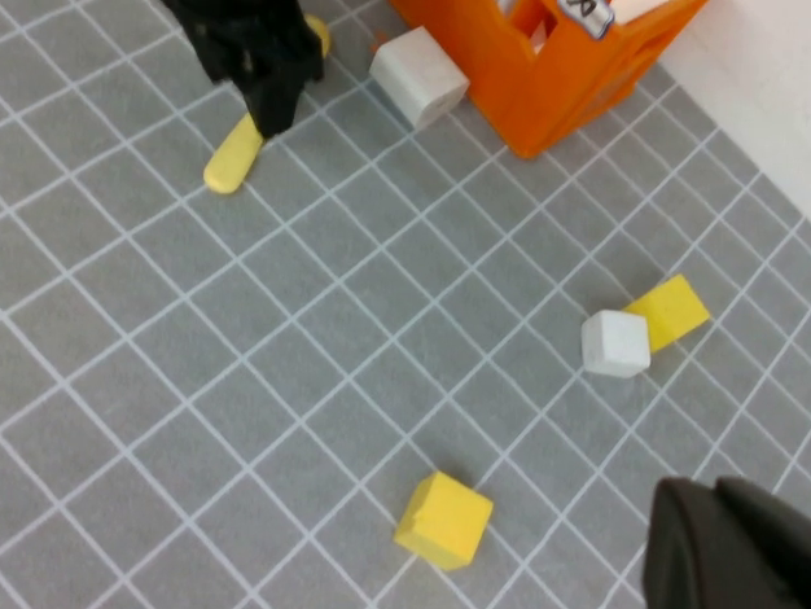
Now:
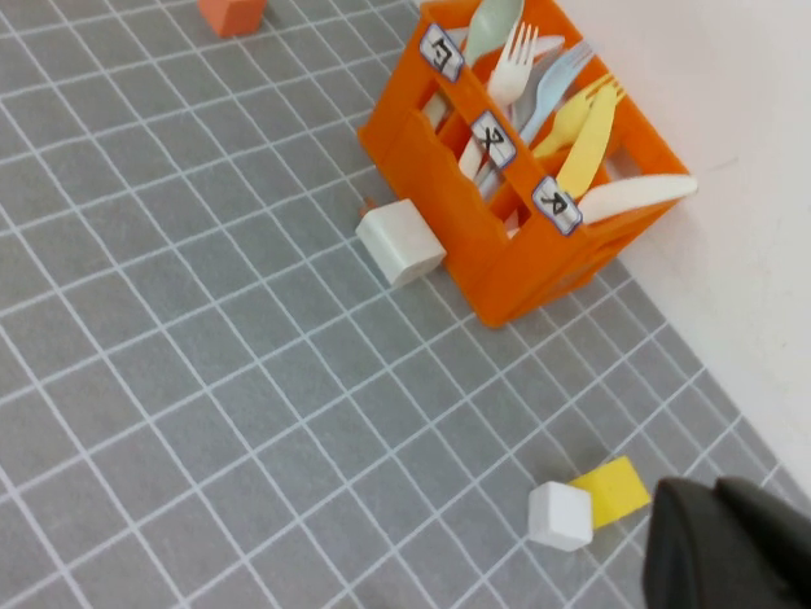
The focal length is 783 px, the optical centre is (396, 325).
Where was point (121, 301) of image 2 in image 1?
[135, 179]
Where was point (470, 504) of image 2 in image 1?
[521, 344]
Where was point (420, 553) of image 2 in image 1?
[474, 397]
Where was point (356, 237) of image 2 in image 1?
[371, 78]
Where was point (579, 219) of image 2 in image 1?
[611, 18]
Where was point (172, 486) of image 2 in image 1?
[219, 359]
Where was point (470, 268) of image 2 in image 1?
[498, 96]
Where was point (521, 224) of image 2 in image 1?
[548, 36]
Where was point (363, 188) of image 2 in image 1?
[371, 22]
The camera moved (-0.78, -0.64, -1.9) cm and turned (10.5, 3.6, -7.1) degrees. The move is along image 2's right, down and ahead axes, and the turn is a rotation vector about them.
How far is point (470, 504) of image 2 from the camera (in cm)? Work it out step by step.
In image 1: (521, 344)
Lens distortion: small
Corrected for the turn = (521, 344) rotated by (-10.5, -3.6, 7.1) degrees = (461, 501)
Shift in x = 461 − 470 = -9 px, too small to triangulate
Depth by eye ≈ 51.1 cm
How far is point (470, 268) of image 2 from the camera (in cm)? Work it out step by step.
In image 1: (498, 96)
Lens distortion: small
Corrected for the turn = (498, 96) rotated by (-10.5, -3.6, 7.1) degrees = (463, 257)
Shift in y = 257 − 268 = -11 px
Pixels from centre = 257 − 325 = -68 px
Depth = (focal length × move down − pixels from centre × move ahead) / shift = (783 × (-0.64) − (-68) × (-1.9)) / (-11) = (-501.12 − 129.2) / (-11) = -630.32 / (-11) = 57.3 cm
